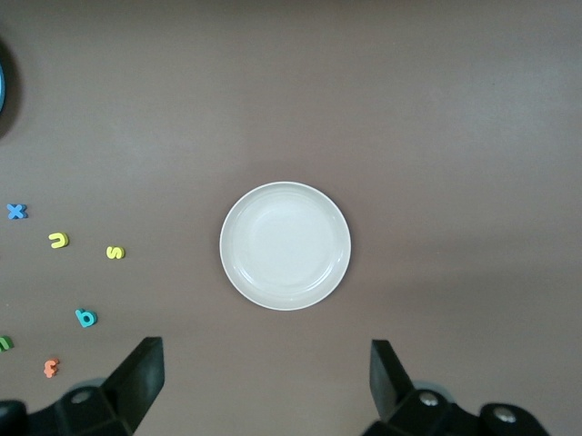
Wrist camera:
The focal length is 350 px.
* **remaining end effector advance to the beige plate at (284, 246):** 38.7 cm
